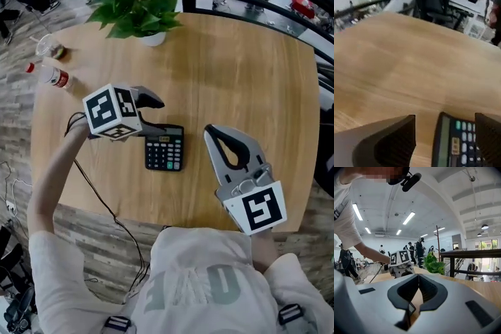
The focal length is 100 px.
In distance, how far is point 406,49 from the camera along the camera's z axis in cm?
37.3

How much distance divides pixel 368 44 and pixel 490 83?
459 mm

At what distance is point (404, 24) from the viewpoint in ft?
1.621

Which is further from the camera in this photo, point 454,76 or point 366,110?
point 454,76

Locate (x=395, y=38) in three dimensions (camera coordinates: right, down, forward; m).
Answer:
(-0.094, -0.177, 0.407)

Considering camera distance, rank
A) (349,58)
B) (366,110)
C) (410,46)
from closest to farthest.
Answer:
(366,110), (349,58), (410,46)

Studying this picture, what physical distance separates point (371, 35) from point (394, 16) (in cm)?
24.0

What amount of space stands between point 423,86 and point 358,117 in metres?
0.171

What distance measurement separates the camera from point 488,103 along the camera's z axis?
267mm

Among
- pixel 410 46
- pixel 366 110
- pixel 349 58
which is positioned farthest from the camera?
pixel 410 46

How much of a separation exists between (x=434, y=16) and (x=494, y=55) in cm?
60.7

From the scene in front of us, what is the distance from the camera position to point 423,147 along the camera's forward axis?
202mm

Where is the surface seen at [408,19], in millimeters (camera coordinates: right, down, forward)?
(-64, -359, 538)

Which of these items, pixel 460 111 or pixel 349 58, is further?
pixel 349 58

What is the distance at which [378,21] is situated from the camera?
0.483 meters

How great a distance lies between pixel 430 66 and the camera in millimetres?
334

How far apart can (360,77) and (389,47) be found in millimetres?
152

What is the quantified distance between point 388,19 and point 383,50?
0.877 ft

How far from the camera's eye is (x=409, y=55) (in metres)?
0.353

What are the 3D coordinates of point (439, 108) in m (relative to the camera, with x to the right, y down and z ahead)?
(0.051, 0.063, 0.253)

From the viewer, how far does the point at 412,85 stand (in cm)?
28.6

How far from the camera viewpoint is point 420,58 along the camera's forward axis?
1.159 ft
